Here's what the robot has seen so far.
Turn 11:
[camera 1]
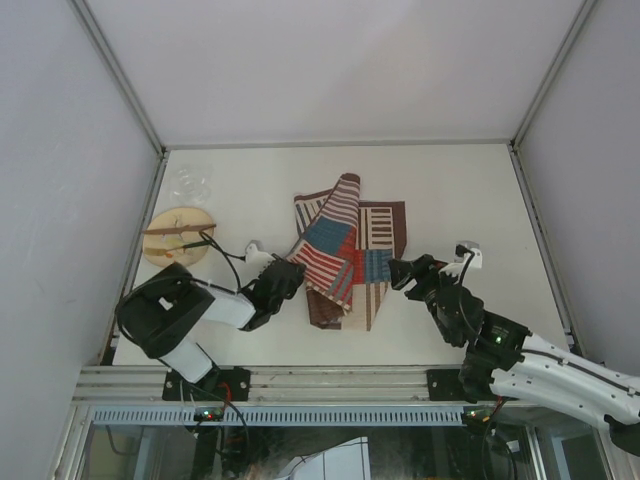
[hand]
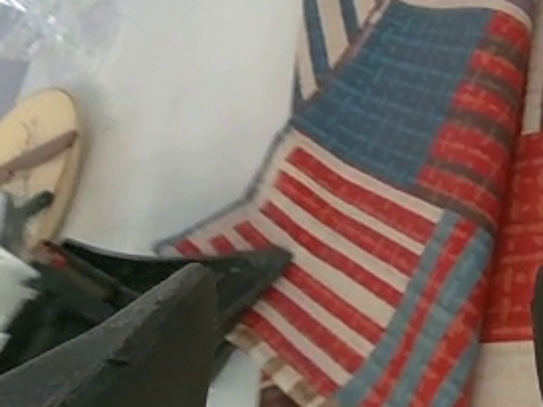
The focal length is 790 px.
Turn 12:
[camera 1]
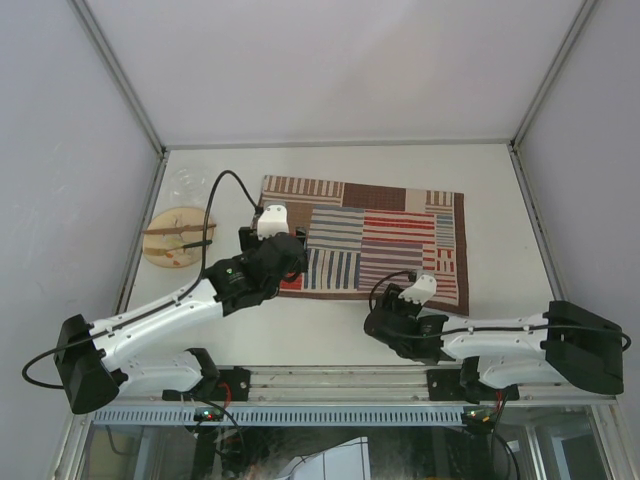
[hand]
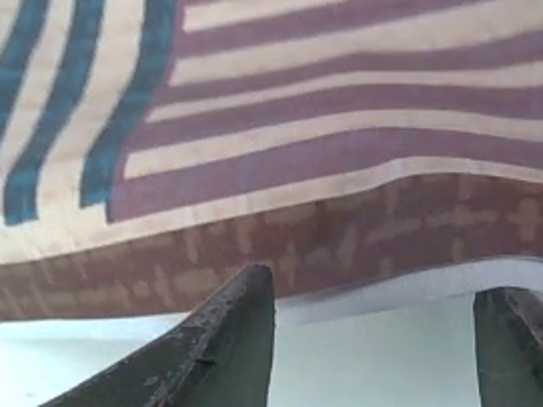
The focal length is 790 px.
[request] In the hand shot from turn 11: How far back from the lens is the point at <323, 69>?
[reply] 508 millimetres.
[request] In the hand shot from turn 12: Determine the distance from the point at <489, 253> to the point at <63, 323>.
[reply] 115 millimetres.
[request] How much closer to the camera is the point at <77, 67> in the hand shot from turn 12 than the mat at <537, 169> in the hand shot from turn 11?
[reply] 129 millimetres.
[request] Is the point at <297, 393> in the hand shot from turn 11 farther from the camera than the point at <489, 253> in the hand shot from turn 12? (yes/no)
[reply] Yes.
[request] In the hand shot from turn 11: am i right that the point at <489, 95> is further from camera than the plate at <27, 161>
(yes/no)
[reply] No.
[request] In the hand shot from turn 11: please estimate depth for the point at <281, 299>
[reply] 423 millimetres.
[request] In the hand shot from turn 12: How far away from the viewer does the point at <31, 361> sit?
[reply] 234 millimetres.
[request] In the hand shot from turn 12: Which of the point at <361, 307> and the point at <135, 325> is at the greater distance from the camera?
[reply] The point at <135, 325>.
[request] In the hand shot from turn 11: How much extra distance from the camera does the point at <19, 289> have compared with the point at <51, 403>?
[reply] 335 millimetres.
